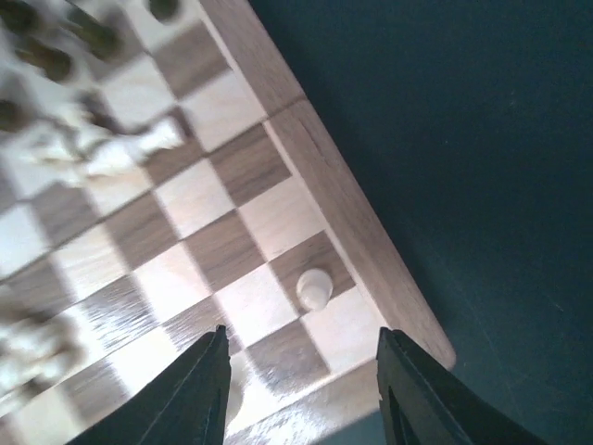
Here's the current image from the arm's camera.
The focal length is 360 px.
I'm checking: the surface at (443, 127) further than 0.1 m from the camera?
Yep.
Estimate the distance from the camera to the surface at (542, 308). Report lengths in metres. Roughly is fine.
The surface at (542, 308) sits 0.18 m from the camera.
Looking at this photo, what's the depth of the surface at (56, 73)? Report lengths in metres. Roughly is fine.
In camera coordinates, the surface at (56, 73) has a depth of 0.17 m.
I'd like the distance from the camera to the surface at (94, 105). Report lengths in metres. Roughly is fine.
The surface at (94, 105) is at a depth of 0.18 m.
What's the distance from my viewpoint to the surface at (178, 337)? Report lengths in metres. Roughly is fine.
Measured from the camera, the surface at (178, 337) is 0.17 m away.
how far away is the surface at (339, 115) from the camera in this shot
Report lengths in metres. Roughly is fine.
From where the picture was taken, the surface at (339, 115) is about 0.19 m away.
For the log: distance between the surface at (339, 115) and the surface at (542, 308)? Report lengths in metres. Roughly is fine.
Going straight from the surface at (339, 115) to the surface at (542, 308) covers 0.15 m.
